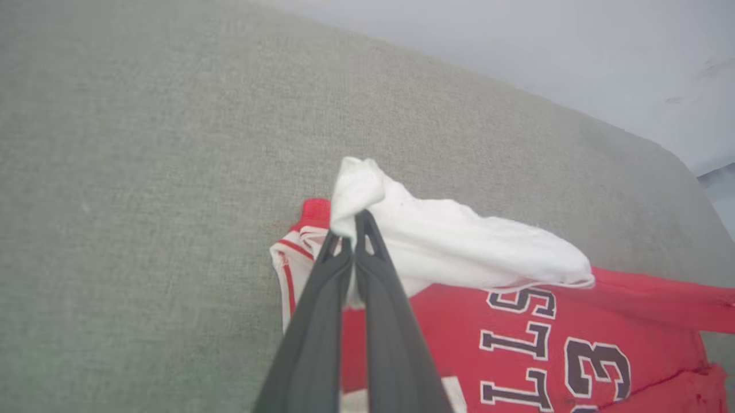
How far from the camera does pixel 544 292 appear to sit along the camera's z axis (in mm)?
232

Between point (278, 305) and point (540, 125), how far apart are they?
374 mm

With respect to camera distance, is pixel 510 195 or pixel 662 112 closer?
pixel 510 195

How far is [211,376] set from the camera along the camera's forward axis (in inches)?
5.75

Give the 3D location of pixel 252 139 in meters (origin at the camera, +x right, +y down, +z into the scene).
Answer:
(-0.088, -0.044, 0.218)

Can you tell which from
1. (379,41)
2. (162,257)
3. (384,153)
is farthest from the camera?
(379,41)

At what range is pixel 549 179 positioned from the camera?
30.9cm

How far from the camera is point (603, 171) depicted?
36.1 centimetres

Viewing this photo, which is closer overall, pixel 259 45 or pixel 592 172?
pixel 259 45

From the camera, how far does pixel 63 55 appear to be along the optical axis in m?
0.20

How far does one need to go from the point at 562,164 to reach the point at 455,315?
0.25 meters

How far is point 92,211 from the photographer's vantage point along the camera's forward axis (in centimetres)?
16.1

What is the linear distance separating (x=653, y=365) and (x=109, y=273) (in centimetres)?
43.7

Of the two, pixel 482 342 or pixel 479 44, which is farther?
pixel 479 44

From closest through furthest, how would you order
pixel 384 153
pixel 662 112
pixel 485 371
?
pixel 485 371 → pixel 384 153 → pixel 662 112

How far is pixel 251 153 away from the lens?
0.694 feet

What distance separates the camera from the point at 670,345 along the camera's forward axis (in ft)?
0.87

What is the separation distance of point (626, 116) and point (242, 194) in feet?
2.93

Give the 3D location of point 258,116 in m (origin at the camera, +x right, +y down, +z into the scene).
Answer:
(-0.088, -0.065, 0.230)

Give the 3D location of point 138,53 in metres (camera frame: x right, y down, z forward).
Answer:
(-0.188, -0.118, 0.225)

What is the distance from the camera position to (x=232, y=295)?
6.51 inches

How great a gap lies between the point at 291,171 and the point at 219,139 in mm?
58

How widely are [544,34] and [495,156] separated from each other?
38.9 centimetres
